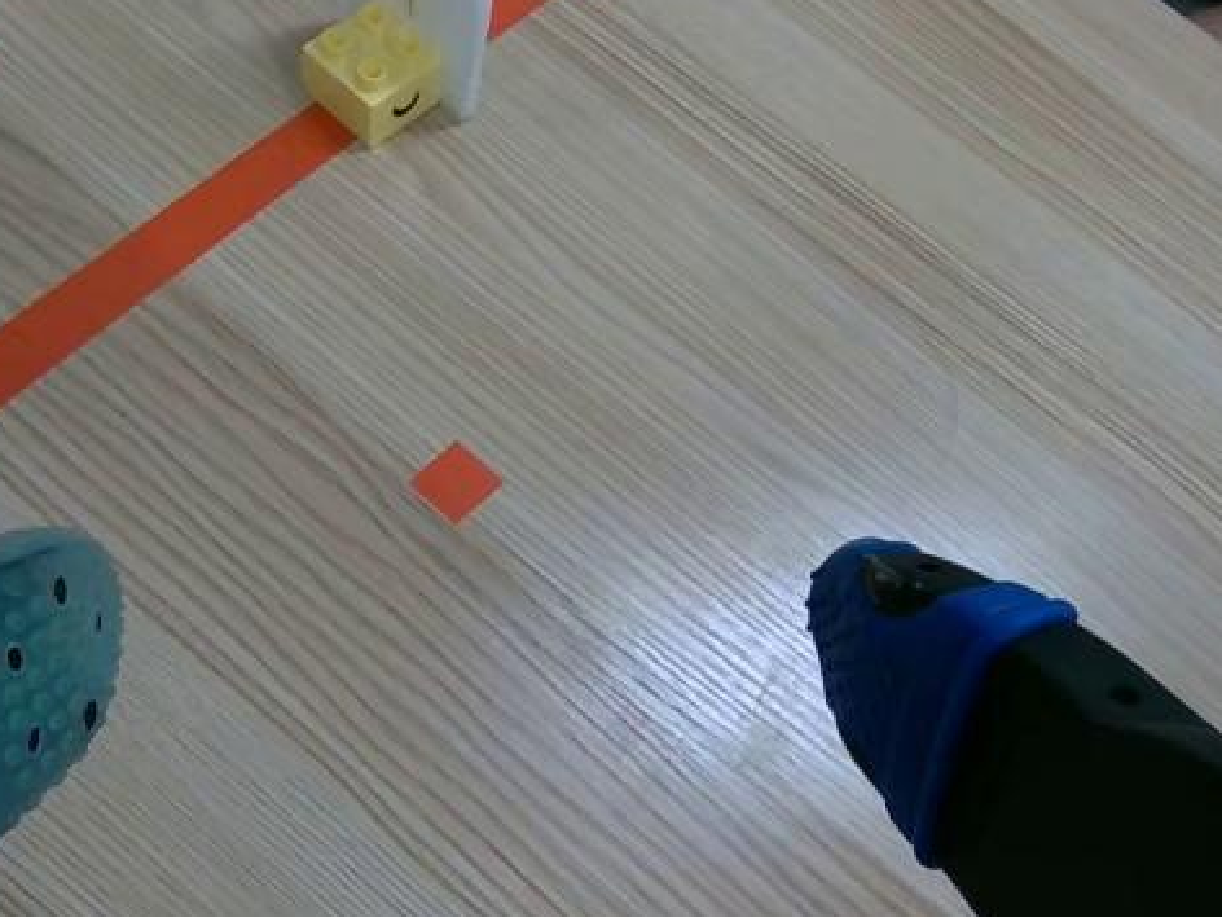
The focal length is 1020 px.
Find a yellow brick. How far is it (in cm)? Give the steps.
Position in the image: (368, 68)
Endpoints: (329, 30), (415, 116)
Size in the image = sqrt((415 - 329)**2 + (116 - 30)**2) = 122 px
Actual size ~ 3.7 cm
Depth = focal length * actual size / size in the image = 1020 * 3.7 / 122 = 30.9 cm
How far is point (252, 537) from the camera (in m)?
0.281
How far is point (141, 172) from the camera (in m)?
0.315
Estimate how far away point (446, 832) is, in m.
0.263
